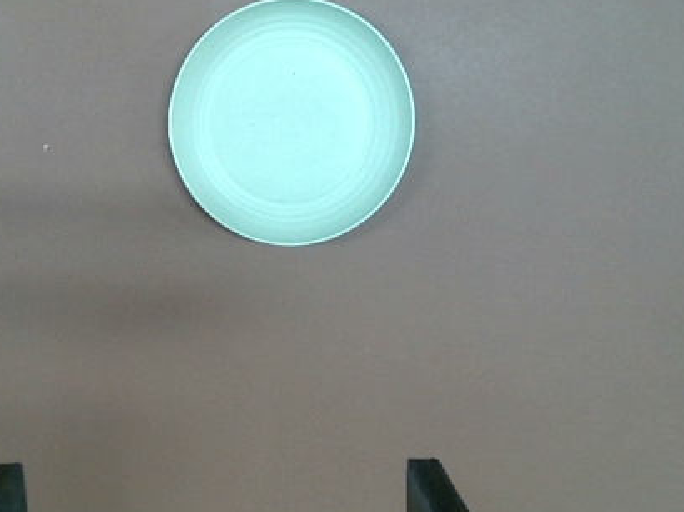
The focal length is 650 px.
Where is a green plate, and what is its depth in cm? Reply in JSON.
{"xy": [292, 124], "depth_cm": 60.6}
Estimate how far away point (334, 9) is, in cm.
57.9
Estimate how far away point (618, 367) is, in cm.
63.5
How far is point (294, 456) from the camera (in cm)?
66.3
